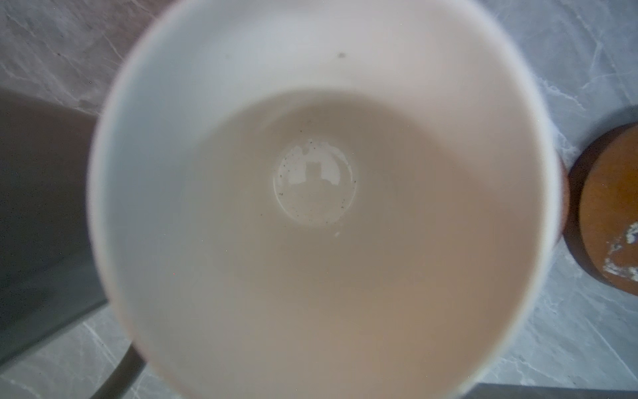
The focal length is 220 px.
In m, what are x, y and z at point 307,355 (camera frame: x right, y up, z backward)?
(-0.001, -0.046, -0.069)

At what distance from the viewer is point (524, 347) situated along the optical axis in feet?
0.526

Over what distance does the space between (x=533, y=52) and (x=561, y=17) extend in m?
0.027

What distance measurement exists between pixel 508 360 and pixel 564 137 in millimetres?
152

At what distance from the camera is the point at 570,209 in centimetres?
14.8

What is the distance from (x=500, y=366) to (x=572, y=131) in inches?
6.39

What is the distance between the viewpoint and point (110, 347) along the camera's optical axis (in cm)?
16.6

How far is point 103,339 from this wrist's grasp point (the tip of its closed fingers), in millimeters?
176

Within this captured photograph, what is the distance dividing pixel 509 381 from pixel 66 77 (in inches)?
14.78

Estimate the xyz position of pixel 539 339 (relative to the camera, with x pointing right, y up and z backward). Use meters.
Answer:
(0.163, -0.097, -0.160)

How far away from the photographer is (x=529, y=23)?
0.150 metres

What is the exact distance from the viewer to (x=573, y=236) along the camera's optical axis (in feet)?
0.493

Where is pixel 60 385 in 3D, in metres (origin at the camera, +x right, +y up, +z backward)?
(-0.189, -0.134, -0.168)

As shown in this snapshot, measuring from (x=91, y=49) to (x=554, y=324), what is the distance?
0.374 meters

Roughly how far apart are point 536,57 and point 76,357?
1.262ft

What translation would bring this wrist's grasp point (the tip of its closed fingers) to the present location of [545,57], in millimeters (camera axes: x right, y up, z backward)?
(159, 138, -57)

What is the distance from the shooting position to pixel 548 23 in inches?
5.91

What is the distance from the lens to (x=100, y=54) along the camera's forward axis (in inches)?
6.13

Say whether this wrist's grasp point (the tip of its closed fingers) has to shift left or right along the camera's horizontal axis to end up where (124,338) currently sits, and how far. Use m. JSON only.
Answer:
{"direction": "left", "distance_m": 0.138}

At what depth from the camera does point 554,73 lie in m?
0.151

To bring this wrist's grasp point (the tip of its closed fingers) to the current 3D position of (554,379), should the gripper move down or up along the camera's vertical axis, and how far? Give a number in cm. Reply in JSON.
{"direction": "down", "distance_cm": 7.3}

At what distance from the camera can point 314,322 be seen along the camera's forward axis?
0.083 m
